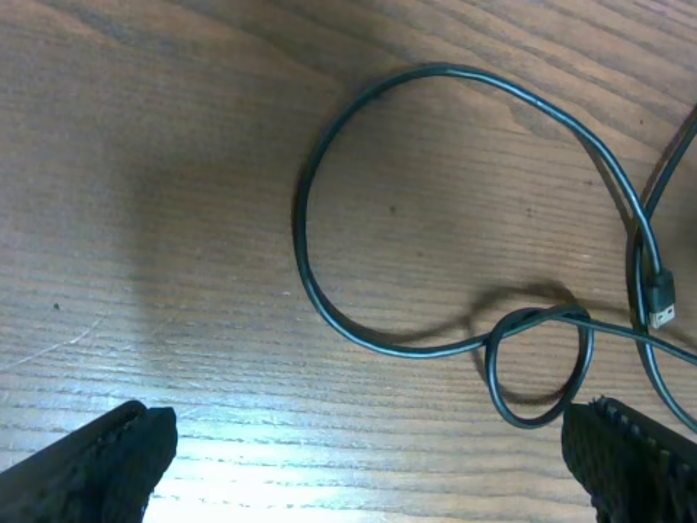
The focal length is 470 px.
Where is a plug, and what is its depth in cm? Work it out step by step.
Location: (659, 289)
Edges: (660, 273), (660, 327)
Apparent size = 327 - 273 = 54 px
Actual size ~ 2.7 cm
Distance from the camera = focal length * actual size / apparent size = 470 * 2.7 / 54 = 23.5 cm
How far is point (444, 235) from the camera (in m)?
0.206
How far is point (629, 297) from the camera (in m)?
0.237
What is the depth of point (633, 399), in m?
0.238
